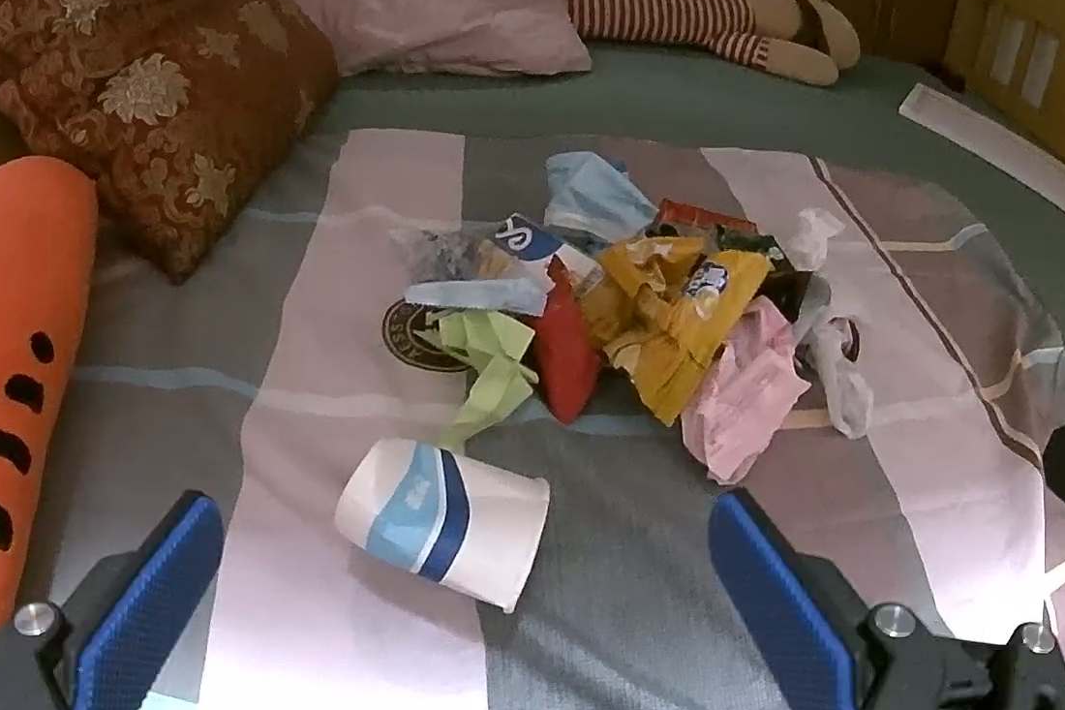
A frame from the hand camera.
If this photo were rotated 180 degrees, which would then sit nearer the top edge, the striped plush toy or the white paper cup? the white paper cup
Viewing this photo on a small screen that starts at the top and scrolls down, which of the striped plush toy or the white paper cup comes into view first? the striped plush toy
Listing the striped plush toy and the white paper cup by position from left to right, someone accidentally reversed the order. Which ended up first, the white paper cup or the striped plush toy? the striped plush toy
Leaving out the nearer of the striped plush toy and the white paper cup to the camera, is the striped plush toy the one left? yes
Where would you grab the striped plush toy, its left or right side, to pull it in toward the middle of the image? left
Does reaching the white paper cup with the camera take a longer move than reaching the striped plush toy? no
